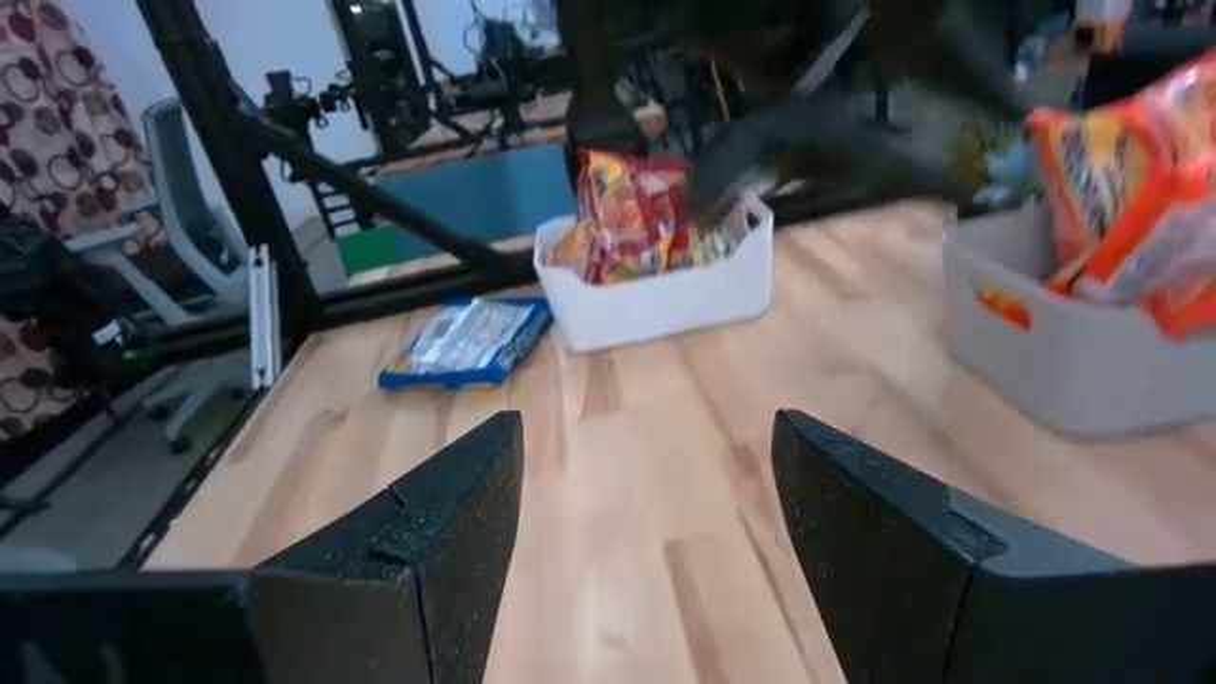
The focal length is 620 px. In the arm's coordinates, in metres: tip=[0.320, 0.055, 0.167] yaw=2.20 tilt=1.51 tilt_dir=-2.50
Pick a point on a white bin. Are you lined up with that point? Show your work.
White bin: at (1087, 369)
Spot straight below the gripper: below the picture
Gap right in the picture ≈ 0.206 m
Gap up in the picture ≈ 0.178 m
Picture right, in the arm's axes = (cos(yaw), sin(yaw)) = (cos(2.20), sin(2.20)) = (-0.589, 0.808)
Picture up, in the arm's axes = (-sin(yaw), cos(yaw)) = (-0.808, -0.589)
Move = gap right × picture right + gap up × picture up = 0.206 × (-0.589, 0.808) + 0.178 × (-0.808, -0.589) = (-0.265, 0.062) m
Goal = tip + move = (0.320, 0.055) + (-0.265, 0.062) = (0.055, 0.117) m
Length of the move = √((-0.265)² + 0.062²) = 0.272 m
Lined up (within 0.02 m)? 0.272 ≥ 0.02, so no
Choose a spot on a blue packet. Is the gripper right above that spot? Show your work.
Blue packet: at (470, 344)
Spot straight below the gripper: below the picture
Gap right in the picture ≈ -0.155 m
Gap up in the picture ≈ 0.381 m
Picture right, in the arm's axes = (cos(yaw), sin(yaw)) = (cos(2.20), sin(2.20)) = (-0.589, 0.808)
Picture up, in the arm's axes = (-sin(yaw), cos(yaw)) = (-0.808, -0.589)
Move = gap right × picture right + gap up × picture up = -0.155 × (-0.589, 0.808) + 0.381 × (-0.808, -0.589) = (-0.217, -0.350) m
Goal = tip + move = (0.320, 0.055) + (-0.217, -0.350) = (0.103, -0.295) m
Length of the move = √((-0.217)² + (-0.350)²) = 0.412 m
Lined up (within 0.02 m)? 0.412 ≥ 0.02, so no
